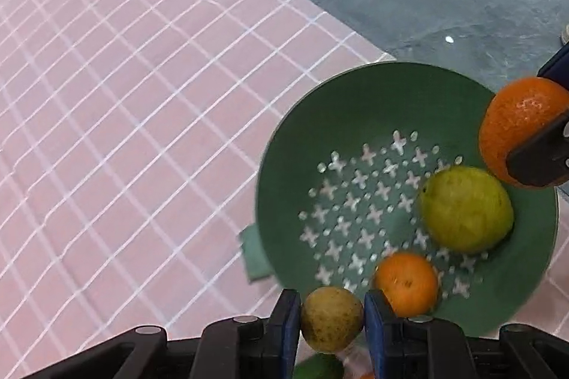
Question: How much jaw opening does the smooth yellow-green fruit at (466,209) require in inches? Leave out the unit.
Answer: 2.5

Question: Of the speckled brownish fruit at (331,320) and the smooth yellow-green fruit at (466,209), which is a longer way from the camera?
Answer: smooth yellow-green fruit

